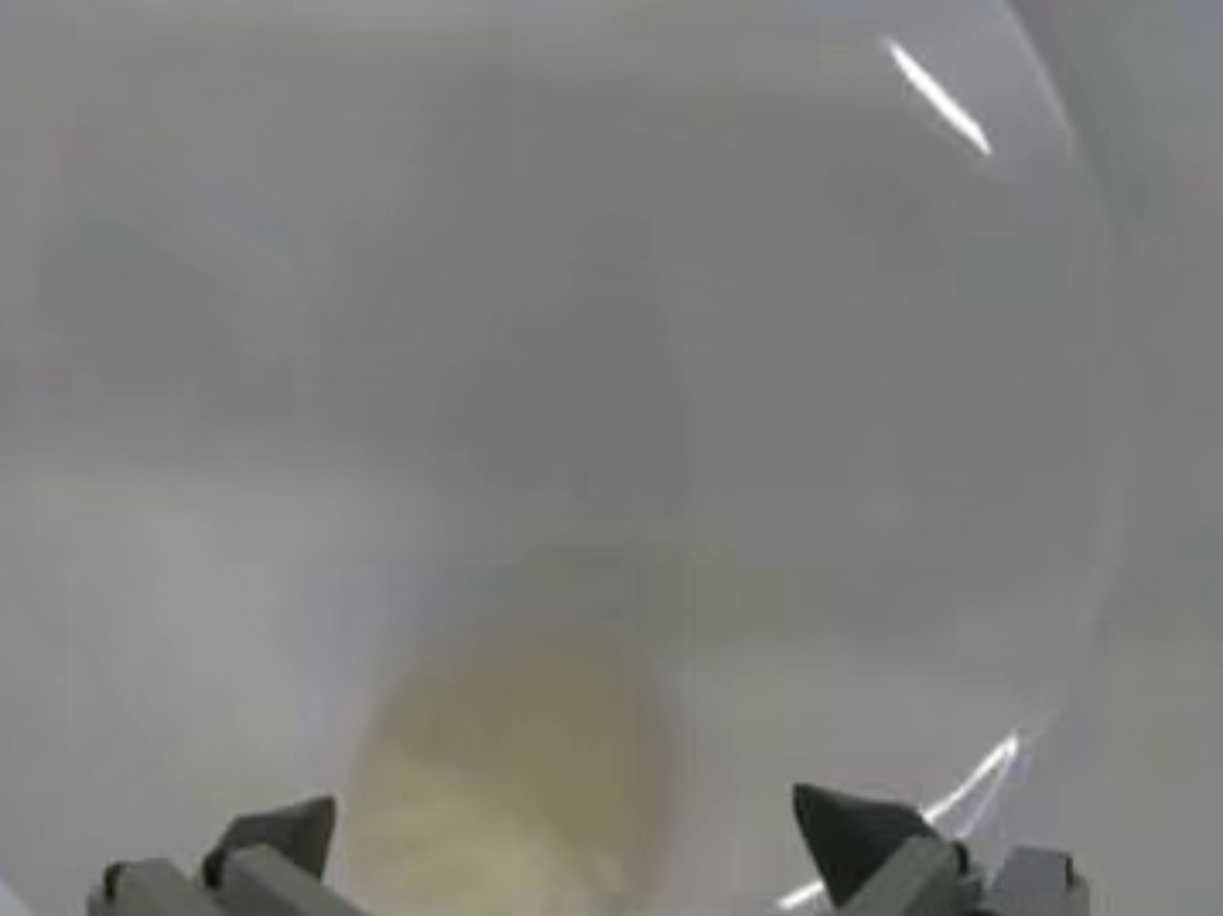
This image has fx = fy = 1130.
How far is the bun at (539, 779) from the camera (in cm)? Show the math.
Real span ≈ 8.1 cm
Opposite edges: (350, 779), (664, 779)
Span in pixels = 664 − 350 = 314 px
Depth = focal length × real span / span in pixels = 1130 × 8.1 / 314 = 29.1 cm
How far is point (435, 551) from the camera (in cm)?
28.2
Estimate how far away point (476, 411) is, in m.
0.280
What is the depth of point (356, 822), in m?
0.285
